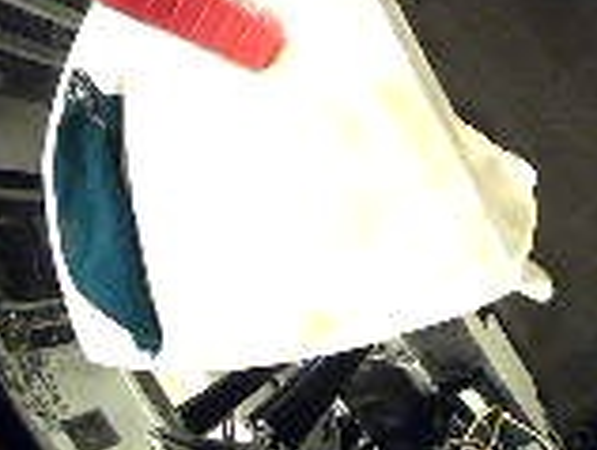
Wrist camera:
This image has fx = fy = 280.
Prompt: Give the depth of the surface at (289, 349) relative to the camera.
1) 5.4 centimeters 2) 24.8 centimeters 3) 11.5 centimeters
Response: 2) 24.8 centimeters

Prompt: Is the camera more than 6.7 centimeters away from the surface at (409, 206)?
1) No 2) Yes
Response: 2) Yes

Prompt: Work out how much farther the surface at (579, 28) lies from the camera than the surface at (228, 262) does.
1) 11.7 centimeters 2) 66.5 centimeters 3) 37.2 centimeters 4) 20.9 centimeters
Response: 1) 11.7 centimeters

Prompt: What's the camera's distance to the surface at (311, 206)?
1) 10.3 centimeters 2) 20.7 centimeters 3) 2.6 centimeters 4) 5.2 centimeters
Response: 2) 20.7 centimeters

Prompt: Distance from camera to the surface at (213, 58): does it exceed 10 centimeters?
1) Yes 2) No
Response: 1) Yes

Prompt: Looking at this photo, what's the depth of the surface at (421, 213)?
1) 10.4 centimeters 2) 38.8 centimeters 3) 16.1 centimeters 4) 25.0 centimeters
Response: 3) 16.1 centimeters

